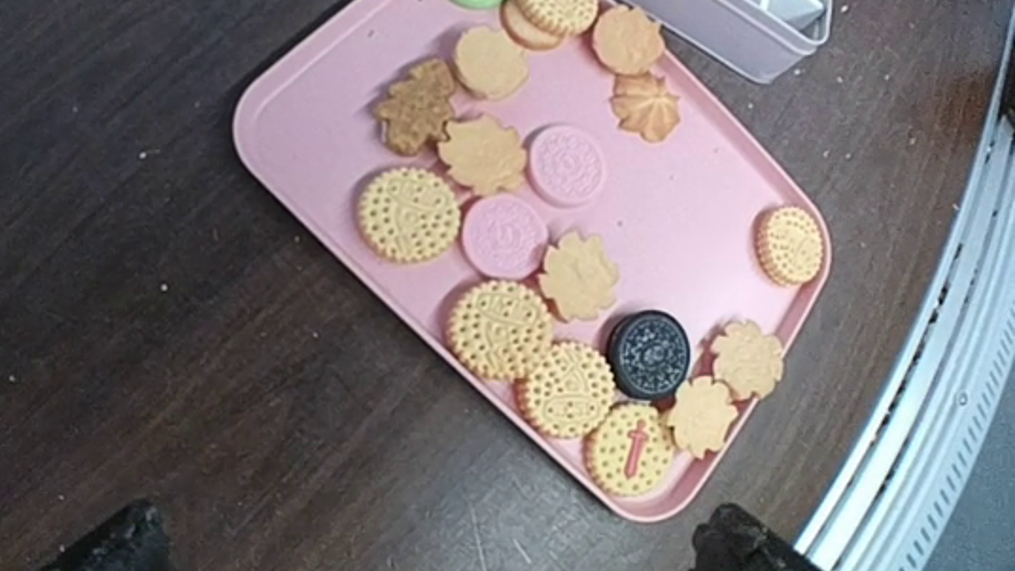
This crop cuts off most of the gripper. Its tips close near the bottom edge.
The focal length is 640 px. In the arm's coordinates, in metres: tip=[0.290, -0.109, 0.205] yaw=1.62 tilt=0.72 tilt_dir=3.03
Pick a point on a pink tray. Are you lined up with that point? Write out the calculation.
Pink tray: at (681, 201)
Going straight down, the gripper lands at: (372, 454)
Error right in the picture ≈ 0.169 m
Error up in the picture ≈ 0.132 m
Picture right, in the arm's axes = (cos(yaw), sin(yaw)) = (cos(1.62), sin(1.62)) = (-0.049, 0.999)
Picture up, in the arm's axes = (-sin(yaw), cos(yaw)) = (-0.999, -0.049)
Move = error right × picture right + error up × picture up = 0.169 × (-0.049, 0.999) + 0.132 × (-0.999, -0.049) = (-0.140, 0.162) m
Target = tip + move = (0.290, -0.109) + (-0.140, 0.162) = (0.150, 0.053) m
Length of the move = √((-0.140)² + 0.162²) = 0.214 m
Lined up (within 0.02 m)? 0.214 ≥ 0.02, so no
